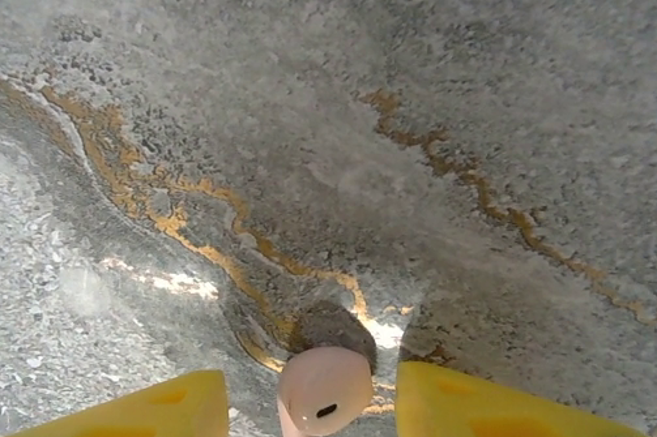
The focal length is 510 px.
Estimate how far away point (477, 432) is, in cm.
7.0
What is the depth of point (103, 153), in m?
0.090
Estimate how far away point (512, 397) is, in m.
0.075
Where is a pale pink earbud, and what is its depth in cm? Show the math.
Location: (324, 390)
Edges: (280, 378), (343, 427)
Span in pixels = √((343 - 280)² + (427 - 378)²) = 80 px
Actual span ≈ 1.4 cm
Depth = focal length × actual span / span in pixels = 510 × 1.4 / 80 = 8.9 cm
